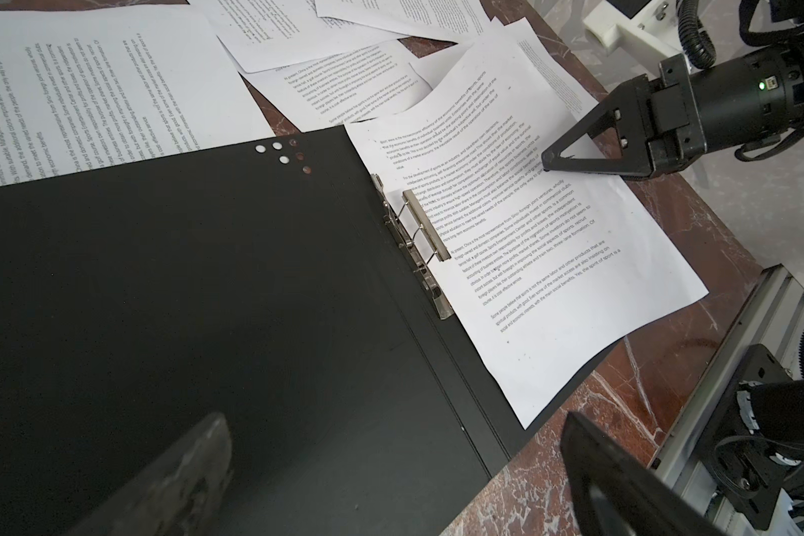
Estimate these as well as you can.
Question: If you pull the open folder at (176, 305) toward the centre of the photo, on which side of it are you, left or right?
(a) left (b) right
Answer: b

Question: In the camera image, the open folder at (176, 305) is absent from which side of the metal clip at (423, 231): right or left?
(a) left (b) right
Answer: b

